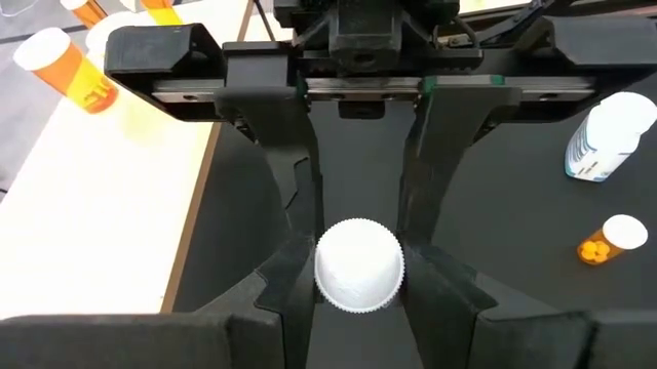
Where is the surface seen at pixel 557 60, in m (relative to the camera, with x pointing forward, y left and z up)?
(0.119, -0.082, 0.046)

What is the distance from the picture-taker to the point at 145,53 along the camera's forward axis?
107 millimetres

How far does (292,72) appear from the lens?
0.371ft

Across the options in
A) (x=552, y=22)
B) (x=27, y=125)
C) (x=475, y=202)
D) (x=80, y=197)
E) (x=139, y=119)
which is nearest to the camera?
(x=552, y=22)

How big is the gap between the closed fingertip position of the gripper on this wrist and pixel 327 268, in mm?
20

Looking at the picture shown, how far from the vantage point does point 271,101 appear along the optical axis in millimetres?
107

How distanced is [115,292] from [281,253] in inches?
8.02

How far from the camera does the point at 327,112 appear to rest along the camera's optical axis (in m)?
0.452

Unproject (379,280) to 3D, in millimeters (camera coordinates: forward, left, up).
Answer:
(92, -13, -25)

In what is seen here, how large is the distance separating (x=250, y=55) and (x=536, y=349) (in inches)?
4.41

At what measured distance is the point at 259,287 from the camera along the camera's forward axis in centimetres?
6.7

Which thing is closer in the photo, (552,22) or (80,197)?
(552,22)

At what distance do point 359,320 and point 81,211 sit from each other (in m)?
0.261

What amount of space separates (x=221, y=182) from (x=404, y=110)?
25.7 centimetres

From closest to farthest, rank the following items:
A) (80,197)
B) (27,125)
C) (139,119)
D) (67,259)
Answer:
1. (67,259)
2. (80,197)
3. (139,119)
4. (27,125)

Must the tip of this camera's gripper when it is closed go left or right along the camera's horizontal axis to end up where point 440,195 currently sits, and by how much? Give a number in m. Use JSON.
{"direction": "right", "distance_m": 0.028}

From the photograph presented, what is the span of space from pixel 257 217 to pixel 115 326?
0.374 metres

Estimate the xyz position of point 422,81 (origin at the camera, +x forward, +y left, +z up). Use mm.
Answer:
(116, -32, 37)

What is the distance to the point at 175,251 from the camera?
231 millimetres

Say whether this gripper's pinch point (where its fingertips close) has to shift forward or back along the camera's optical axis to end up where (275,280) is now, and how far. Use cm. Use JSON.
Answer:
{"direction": "back", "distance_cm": 4.0}

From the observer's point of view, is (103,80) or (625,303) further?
(103,80)

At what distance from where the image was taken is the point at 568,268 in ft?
0.990

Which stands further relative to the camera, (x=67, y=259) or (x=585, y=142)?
(x=585, y=142)

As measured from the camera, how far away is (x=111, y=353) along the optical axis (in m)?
0.036

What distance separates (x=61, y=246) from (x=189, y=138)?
0.128m

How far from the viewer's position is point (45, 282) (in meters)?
0.244

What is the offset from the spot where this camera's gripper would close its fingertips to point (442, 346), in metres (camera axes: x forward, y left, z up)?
(-0.035, -0.015, -0.017)
